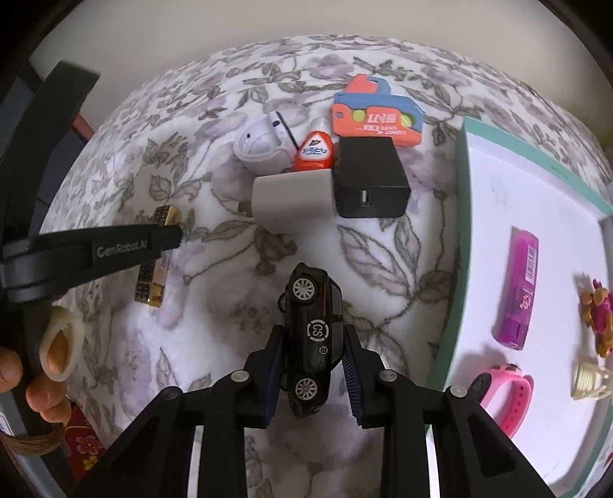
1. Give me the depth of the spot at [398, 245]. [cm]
13.8
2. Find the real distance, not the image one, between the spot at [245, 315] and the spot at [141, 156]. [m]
0.278
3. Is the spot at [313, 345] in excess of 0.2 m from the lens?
No.
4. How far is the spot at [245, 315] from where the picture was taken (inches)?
5.5
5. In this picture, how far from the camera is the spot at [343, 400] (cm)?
11.6
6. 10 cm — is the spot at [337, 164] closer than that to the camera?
No.
